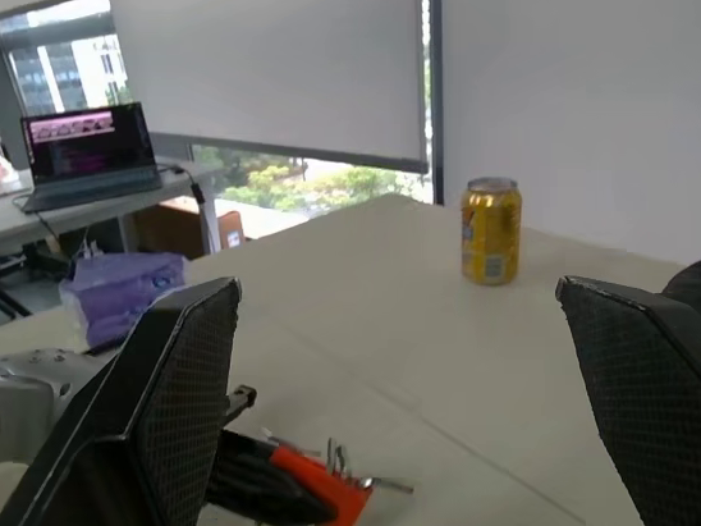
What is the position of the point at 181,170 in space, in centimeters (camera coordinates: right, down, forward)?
(-40.2, -21.8, 119.6)

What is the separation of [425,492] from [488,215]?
0.995 feet

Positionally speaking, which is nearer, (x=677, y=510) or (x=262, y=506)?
(x=677, y=510)

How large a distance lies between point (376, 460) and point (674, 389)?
307 millimetres

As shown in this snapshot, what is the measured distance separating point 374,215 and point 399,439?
19.93 inches

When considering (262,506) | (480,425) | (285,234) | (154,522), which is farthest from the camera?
(285,234)

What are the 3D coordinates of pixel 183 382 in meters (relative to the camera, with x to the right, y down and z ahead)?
(-0.024, 0.017, 0.071)

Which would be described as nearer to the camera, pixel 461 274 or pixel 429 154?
pixel 461 274

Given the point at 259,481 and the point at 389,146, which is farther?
the point at 389,146

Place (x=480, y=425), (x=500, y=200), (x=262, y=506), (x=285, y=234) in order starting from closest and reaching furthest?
1. (x=262, y=506)
2. (x=480, y=425)
3. (x=500, y=200)
4. (x=285, y=234)

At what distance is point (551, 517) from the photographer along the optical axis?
0.296 meters

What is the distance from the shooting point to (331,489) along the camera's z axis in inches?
9.60

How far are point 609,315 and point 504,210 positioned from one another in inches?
18.30

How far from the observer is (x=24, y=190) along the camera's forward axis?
47.67 inches

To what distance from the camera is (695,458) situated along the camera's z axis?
0.217 feet

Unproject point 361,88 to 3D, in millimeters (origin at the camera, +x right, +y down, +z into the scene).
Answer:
(22, -346, 1017)

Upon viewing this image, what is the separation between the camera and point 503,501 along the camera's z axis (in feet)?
1.018

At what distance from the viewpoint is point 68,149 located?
3.550ft

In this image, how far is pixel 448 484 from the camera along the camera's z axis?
12.84 inches

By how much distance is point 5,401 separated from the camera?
24.6 cm

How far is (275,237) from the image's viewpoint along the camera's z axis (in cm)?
78.8

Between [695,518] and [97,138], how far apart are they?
4.001ft

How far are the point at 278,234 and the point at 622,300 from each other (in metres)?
0.736
